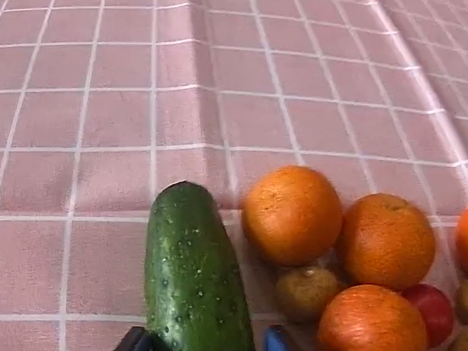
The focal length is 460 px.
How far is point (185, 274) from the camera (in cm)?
15.1
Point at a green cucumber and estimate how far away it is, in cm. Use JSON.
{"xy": [201, 327], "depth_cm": 13.9}
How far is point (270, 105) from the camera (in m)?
0.262
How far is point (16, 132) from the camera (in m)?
0.226
